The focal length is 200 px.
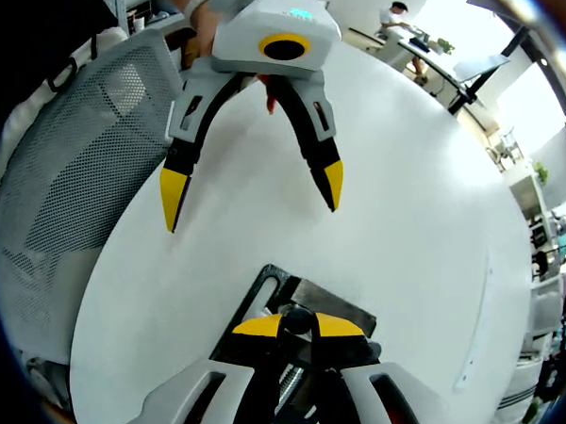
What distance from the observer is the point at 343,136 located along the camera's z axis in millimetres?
271

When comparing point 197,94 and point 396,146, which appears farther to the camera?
point 396,146

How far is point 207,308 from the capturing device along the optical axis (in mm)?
169

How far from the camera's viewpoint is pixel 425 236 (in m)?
0.236

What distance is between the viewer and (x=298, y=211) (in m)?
0.218

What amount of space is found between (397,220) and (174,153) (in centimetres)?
26.2

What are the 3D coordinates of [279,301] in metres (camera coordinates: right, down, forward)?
(-0.003, 0.078, 0.162)

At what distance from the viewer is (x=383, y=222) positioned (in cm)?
23.1

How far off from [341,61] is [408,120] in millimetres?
218

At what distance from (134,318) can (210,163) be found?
0.652ft

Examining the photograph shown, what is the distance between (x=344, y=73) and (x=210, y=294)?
47.4 centimetres

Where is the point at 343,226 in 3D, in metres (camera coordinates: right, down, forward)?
(0.069, 0.016, 0.220)

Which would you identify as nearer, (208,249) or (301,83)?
(301,83)

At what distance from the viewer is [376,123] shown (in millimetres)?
299

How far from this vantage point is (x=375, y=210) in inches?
9.25

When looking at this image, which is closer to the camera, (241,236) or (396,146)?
(241,236)

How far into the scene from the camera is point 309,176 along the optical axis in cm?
23.6

